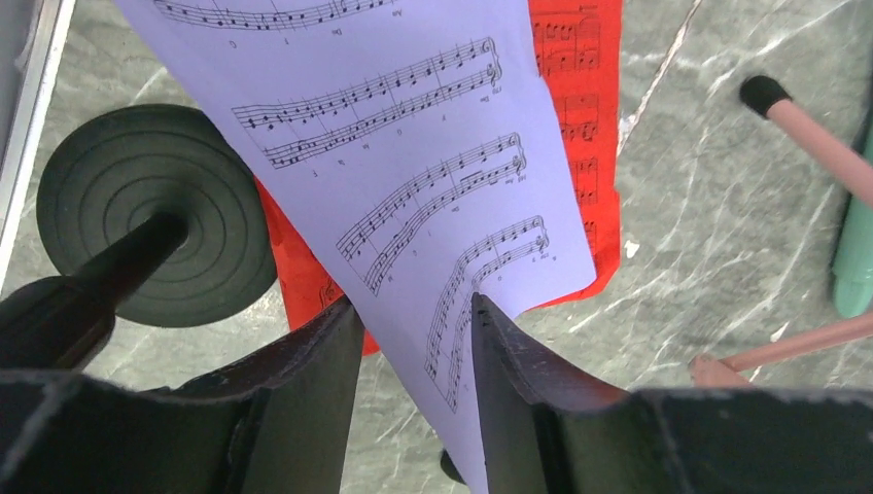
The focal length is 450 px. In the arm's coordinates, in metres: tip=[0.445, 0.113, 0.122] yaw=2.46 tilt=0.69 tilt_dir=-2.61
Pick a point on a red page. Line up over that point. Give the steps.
Red page: pixel (577, 25)
Going straight down, the gripper lands at: (372, 234)
Offset right in the picture ≈ 0.113 m
Offset up in the picture ≈ 0.113 m
Picture right, in the arm's axes = (cos(yaw), sin(yaw)) = (cos(2.46), sin(2.46)) = (-0.777, 0.630)
Picture up, in the arm's axes = (-sin(yaw), cos(yaw)) = (-0.630, -0.777)
Move = offset right × picture right + offset up × picture up = 0.113 × (-0.777, 0.630) + 0.113 × (-0.630, -0.777) = (-0.159, -0.017) m
New position = tip + move = (0.445, 0.113) + (-0.159, -0.017) = (0.286, 0.096) m
Length of the move = √((-0.159)² + (-0.017)²) = 0.160 m
Already lined up (within 0.02 m)? 0.160 ≥ 0.02, so no
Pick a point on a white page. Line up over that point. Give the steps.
White page: pixel (431, 223)
Going straight down, the gripper lands at: (372, 234)
Offset right in the picture ≈ 0.029 m
Offset up in the picture ≈ 0.008 m
Picture right, in the arm's axes = (cos(yaw), sin(yaw)) = (cos(2.46), sin(2.46)) = (-0.777, 0.630)
Picture up, in the arm's axes = (-sin(yaw), cos(yaw)) = (-0.630, -0.777)
Move = offset right × picture right + offset up × picture up = 0.029 × (-0.777, 0.630) + 0.008 × (-0.630, -0.777) = (-0.028, 0.012) m
New position = tip + move = (0.445, 0.113) + (-0.028, 0.012) = (0.417, 0.125) m
Length of the move = √((-0.028)² + 0.012²) = 0.030 m
Already lined up (within 0.02 m)? 0.030 ≥ 0.02, so no
